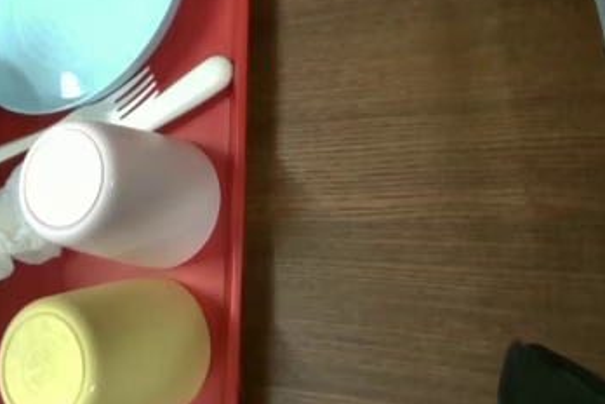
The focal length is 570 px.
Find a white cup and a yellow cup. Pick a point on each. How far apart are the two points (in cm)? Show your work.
White cup: pixel (117, 181), depth ≈ 24.1 cm
Yellow cup: pixel (105, 347), depth ≈ 23.2 cm
Offset across the image ≈ 6.8 cm
Depth offset = 24.1 − 23.2 = 0.9 cm
Total distance = √(offset across the image² + depth offset²) = √(6.8² + 0.9²) = 6.9 cm
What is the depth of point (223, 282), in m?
0.298
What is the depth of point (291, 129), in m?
0.302
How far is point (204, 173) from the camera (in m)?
0.301
